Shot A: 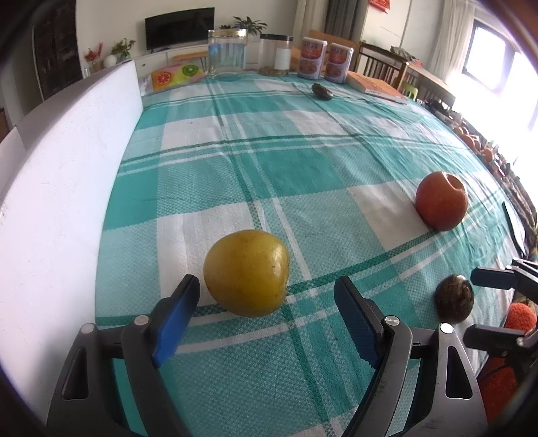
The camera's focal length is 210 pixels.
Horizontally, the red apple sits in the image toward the right.
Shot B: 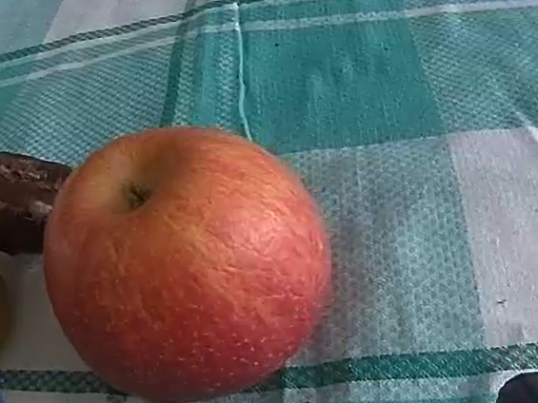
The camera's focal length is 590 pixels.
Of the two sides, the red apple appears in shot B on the left.
